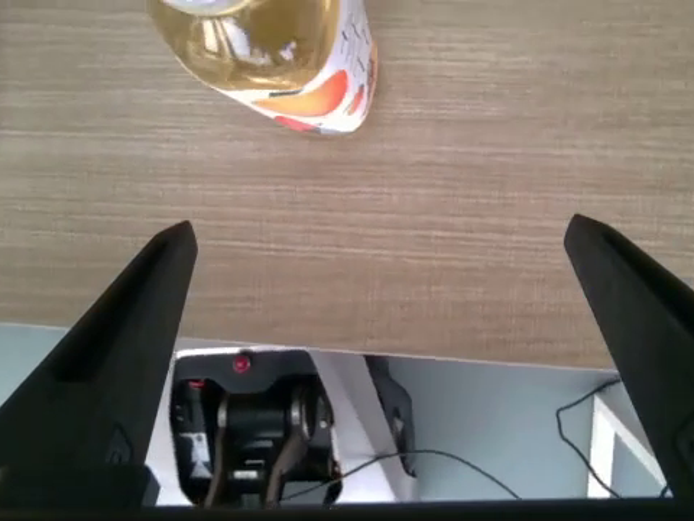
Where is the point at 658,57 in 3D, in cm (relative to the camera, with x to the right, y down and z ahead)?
(16.8, -10.9, 25.3)

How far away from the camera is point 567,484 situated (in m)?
1.020

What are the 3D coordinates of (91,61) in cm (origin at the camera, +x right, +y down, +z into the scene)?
(-16.1, -12.6, 29.3)

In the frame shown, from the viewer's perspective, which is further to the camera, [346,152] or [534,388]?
[534,388]

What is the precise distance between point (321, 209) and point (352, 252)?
0.103 ft

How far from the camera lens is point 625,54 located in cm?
25.4

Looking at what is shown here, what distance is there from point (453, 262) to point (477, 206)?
35 millimetres

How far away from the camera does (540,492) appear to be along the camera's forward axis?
1.034 m

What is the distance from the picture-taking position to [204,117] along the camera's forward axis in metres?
0.286

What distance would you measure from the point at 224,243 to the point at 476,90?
0.566ft

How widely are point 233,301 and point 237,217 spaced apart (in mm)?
52

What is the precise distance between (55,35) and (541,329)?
0.351 meters

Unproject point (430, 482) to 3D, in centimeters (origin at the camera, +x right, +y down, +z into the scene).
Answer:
(19.0, 50.5, 107.5)

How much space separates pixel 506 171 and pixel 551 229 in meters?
0.041

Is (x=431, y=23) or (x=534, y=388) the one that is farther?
(x=534, y=388)

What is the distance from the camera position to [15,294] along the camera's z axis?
0.314 meters

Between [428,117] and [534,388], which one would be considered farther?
[534,388]

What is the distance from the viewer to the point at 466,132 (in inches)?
10.51

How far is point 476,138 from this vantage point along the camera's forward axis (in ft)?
0.875

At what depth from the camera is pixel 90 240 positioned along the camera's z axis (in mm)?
303

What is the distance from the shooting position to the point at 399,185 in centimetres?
27.5
